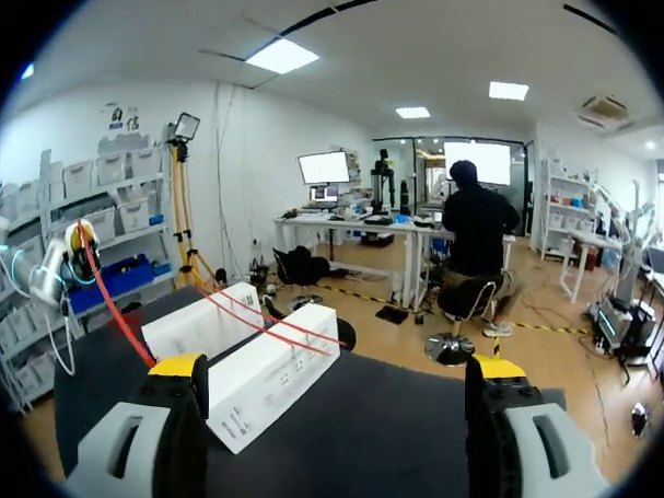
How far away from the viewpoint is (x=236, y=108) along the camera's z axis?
7.999 feet

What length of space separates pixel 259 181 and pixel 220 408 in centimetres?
313.7

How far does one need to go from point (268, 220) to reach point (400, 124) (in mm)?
3976

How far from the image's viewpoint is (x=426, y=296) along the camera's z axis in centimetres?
211.9

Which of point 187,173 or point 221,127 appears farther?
point 221,127

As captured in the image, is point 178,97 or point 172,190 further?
point 178,97

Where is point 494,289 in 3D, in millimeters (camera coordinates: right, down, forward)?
(875, 208, 1000)

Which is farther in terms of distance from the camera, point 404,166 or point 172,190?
point 404,166

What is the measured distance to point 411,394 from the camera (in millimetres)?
303

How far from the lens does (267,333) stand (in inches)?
12.94

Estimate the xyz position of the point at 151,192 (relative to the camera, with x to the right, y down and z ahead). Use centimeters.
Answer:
(-136.1, -44.6, 130.7)

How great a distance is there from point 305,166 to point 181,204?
1492 millimetres

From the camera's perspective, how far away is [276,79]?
7.816ft

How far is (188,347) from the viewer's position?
0.364 meters

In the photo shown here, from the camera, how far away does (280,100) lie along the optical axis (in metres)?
3.007

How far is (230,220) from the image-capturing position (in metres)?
2.664

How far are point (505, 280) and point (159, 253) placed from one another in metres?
2.943

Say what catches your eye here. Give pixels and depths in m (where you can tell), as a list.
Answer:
- blocks [269, 368]: 0.266 m
- tape [117, 309]
